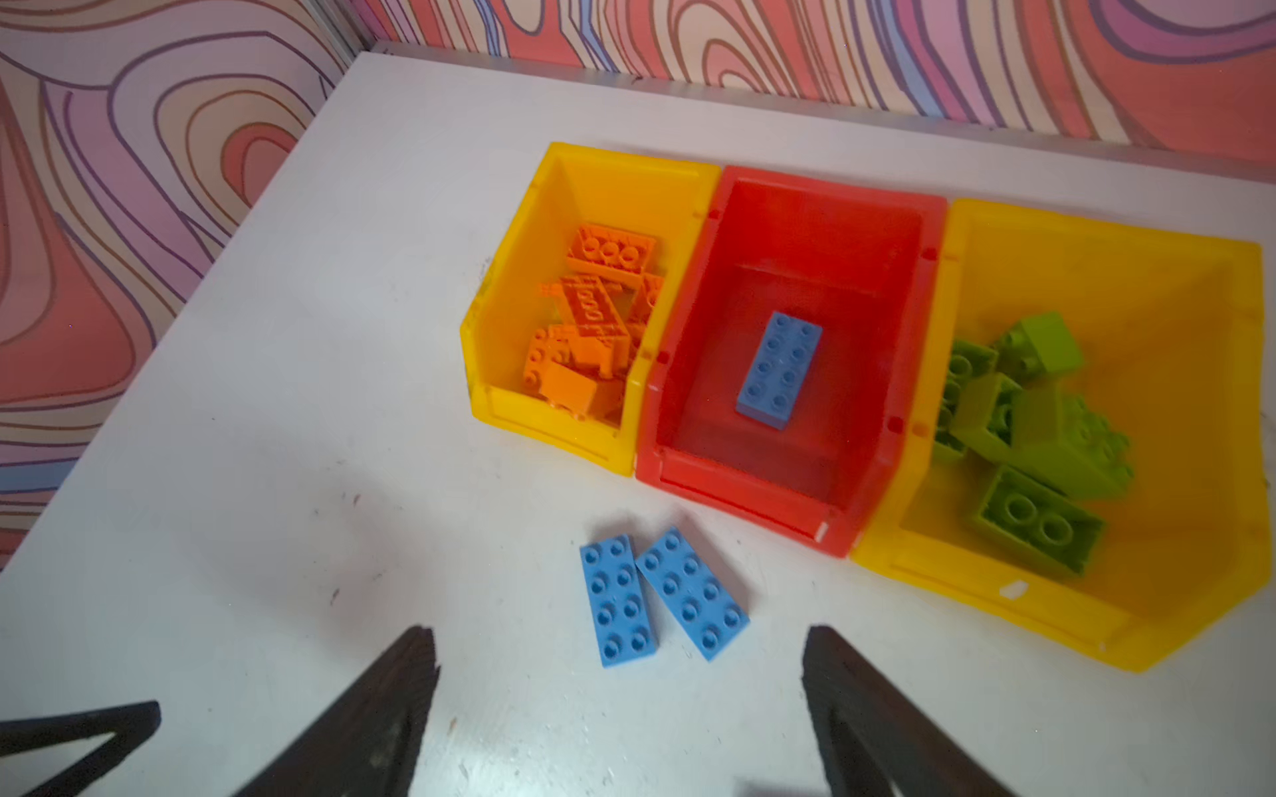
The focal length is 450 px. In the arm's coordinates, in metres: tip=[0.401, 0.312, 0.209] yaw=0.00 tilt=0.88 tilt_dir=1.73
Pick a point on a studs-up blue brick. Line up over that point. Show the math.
Studs-up blue brick: at (791, 339)
Spot straight below the gripper: (680, 621)
Gap right in the image: about 0.080 m
Gap up in the image: about 0.158 m
Image right, in the arm's axes = (cos(yaw), sin(yaw)) = (cos(0.00), sin(0.00)) = (1.000, 0.000)
Image up, in the arm's axes = (-sin(yaw), cos(yaw)) = (0.000, 1.000)
Move = gap right * image right + gap up * image up = 0.080 * (1.000, 0.000) + 0.158 * (0.000, 1.000) = (0.080, 0.158) m
Goal = tip + move = (0.401, 0.312) + (0.080, 0.158) = (0.481, 0.470) m
Length of the move = sqrt(0.080^2 + 0.158^2) = 0.177 m
Lined up already (within 0.02 m)? 0.177 >= 0.02, so no
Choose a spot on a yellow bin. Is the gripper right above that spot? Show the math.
Yellow bin: at (1047, 253)
Spot straight below the gripper: (680, 621)
Gap right in the image: about 0.202 m
Gap up in the image: about 0.166 m
Image right, in the arm's axes = (cos(yaw), sin(yaw)) = (cos(0.00), sin(0.00)) = (1.000, 0.000)
Image up, in the arm's axes = (-sin(yaw), cos(yaw)) = (0.000, 1.000)
Move = gap right * image right + gap up * image up = 0.202 * (1.000, 0.000) + 0.166 * (0.000, 1.000) = (0.202, 0.166) m
Goal = tip + move = (0.401, 0.312) + (0.202, 0.166) = (0.603, 0.478) m
Length of the move = sqrt(0.202^2 + 0.166^2) = 0.261 m
Lined up (within 0.02 m)? 0.261 >= 0.02, so no
